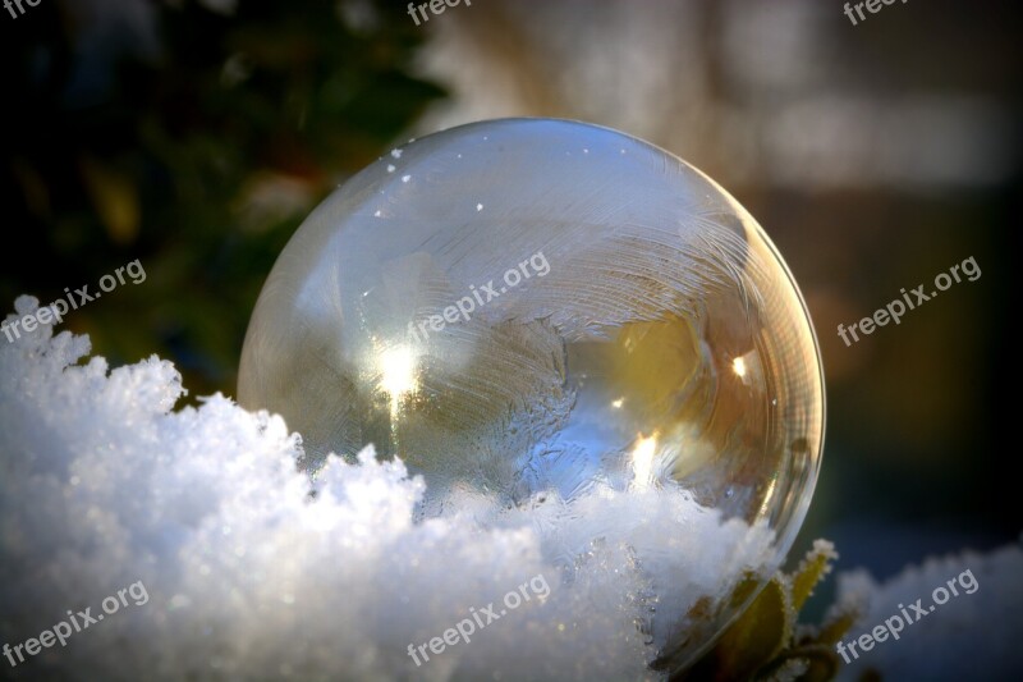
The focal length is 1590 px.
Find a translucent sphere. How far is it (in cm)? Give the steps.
Location: (545, 329)
Edges: (269, 278), (821, 380)
Span in pixels = sqrt((821 - 269)^2 + (380 - 278)^2) = 561 px
Physical span: about 6.7 cm
Depth = focal length * physical span / span in pixels = 1590 * 6.7 / 561 = 19.0 cm
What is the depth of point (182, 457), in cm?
17.5
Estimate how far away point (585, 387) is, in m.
0.187
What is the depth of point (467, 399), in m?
0.184
